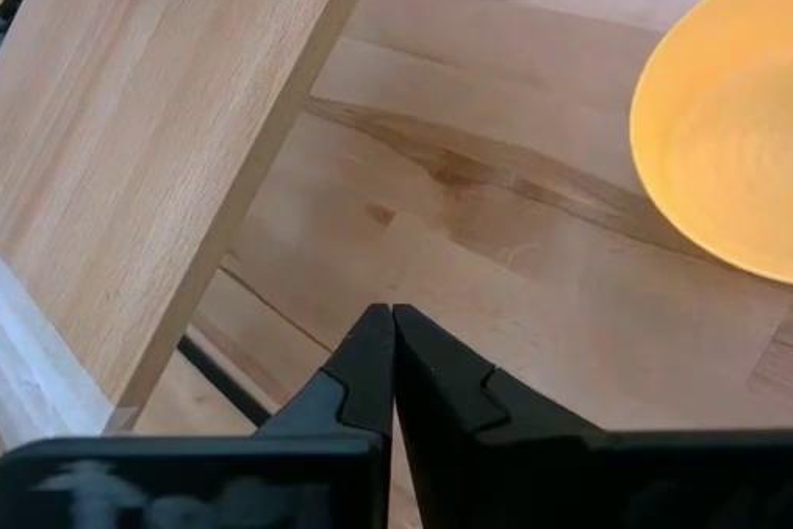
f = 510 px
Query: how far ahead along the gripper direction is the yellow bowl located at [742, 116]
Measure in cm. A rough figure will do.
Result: 12 cm.
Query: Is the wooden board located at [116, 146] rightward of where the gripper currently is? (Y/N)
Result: N.
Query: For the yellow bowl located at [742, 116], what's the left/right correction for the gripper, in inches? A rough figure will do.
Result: Right 6 in.
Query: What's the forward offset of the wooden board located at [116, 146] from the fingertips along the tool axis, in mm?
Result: 90 mm.
